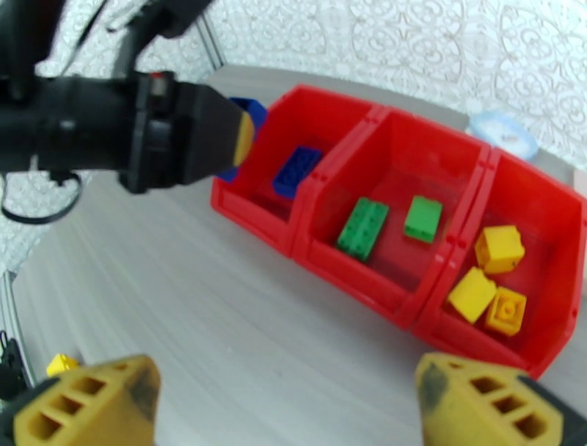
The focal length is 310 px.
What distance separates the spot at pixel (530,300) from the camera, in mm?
213 millimetres
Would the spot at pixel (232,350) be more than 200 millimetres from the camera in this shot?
yes
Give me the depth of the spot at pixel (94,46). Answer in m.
0.433 metres
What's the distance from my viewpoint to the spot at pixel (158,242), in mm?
361 millimetres
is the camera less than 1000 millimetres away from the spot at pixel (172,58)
yes
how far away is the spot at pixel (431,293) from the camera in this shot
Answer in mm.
196 millimetres
